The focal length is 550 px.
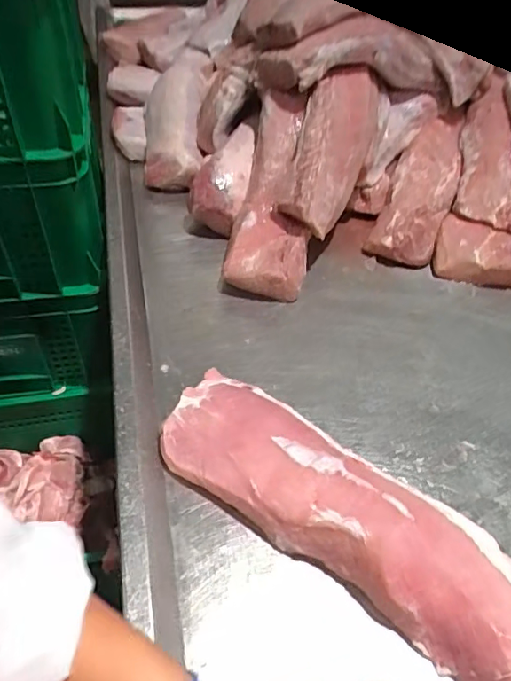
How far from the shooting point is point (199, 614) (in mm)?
516

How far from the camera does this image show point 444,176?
96.9cm

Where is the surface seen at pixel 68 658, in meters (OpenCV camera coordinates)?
(-0.110, 0.188, 0.322)

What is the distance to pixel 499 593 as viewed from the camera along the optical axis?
1.587 feet

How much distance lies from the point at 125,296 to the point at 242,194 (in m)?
0.269

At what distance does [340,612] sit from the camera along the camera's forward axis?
20.67 inches

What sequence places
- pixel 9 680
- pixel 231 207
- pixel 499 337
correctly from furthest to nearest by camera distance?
pixel 231 207 → pixel 499 337 → pixel 9 680

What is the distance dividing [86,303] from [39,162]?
278mm

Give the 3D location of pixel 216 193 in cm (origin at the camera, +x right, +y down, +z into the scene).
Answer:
(-6.4, -24.0, 89.1)

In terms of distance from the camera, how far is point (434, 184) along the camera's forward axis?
958 millimetres

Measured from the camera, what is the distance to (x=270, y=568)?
0.552 m

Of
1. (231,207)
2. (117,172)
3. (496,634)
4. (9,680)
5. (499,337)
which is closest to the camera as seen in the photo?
(9,680)

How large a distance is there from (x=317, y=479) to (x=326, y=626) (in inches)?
5.30

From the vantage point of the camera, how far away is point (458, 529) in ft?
1.709

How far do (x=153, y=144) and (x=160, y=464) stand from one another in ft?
2.179

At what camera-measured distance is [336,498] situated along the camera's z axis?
53.7cm

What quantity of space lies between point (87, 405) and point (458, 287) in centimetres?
76.4

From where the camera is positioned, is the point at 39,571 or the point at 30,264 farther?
the point at 30,264

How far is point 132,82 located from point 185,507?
1.059 m

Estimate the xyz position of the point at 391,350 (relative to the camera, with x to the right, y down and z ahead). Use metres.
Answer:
(0.198, 0.015, 0.794)

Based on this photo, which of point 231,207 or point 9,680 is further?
point 231,207

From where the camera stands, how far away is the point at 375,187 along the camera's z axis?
99.6cm

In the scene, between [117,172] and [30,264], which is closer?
[30,264]
